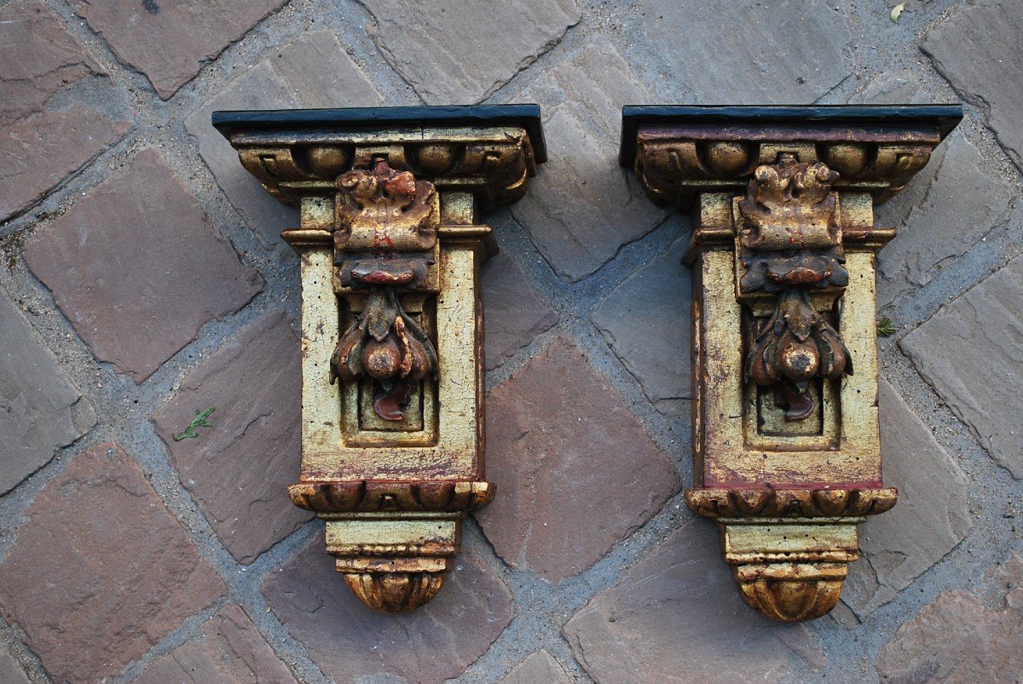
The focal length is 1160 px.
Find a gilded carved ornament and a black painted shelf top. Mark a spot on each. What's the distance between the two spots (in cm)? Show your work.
Gilded carved ornament: at (783, 326), depth ≈ 68.5 cm
Black painted shelf top: at (781, 117), depth ≈ 67.4 cm
Difference in the image plane ≈ 12.1 cm
Depth difference = 68.5 - 67.4 = 1.1 cm
Straight-line distance = sqrt(difference in the image plane^2 + depth difference^2) = sqrt(12.1^2 + 1.1^2) = 12.1 cm
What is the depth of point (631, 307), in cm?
75.4
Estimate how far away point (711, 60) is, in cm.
76.3
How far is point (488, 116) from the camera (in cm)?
68.0
